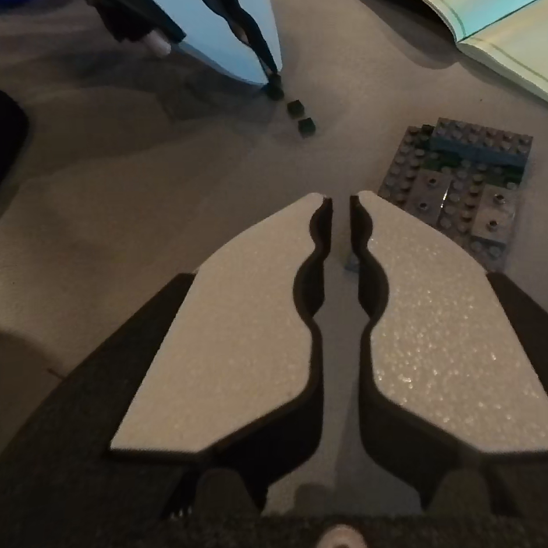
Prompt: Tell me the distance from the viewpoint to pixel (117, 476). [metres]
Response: I'd say 0.068m.

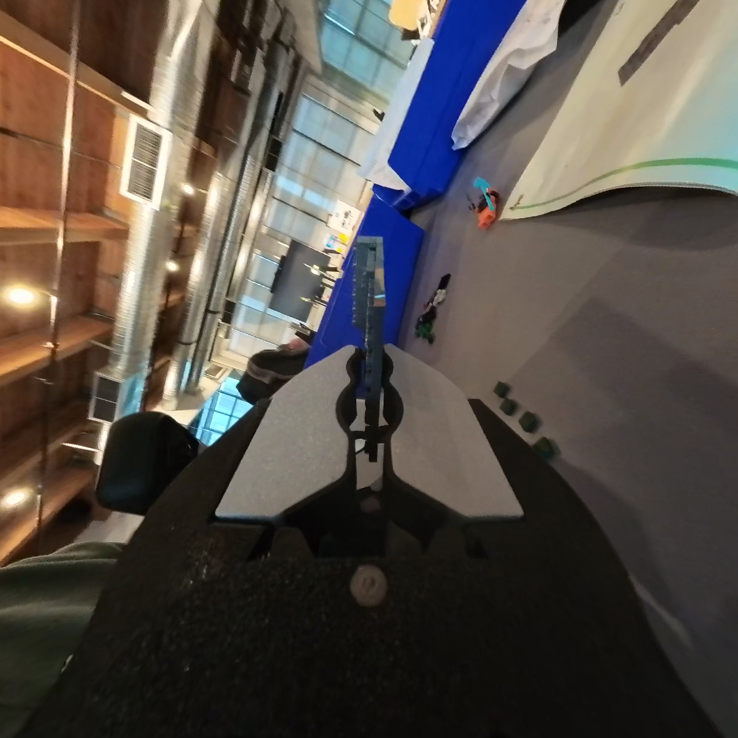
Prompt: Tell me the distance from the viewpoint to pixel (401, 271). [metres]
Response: I'd say 0.484m.

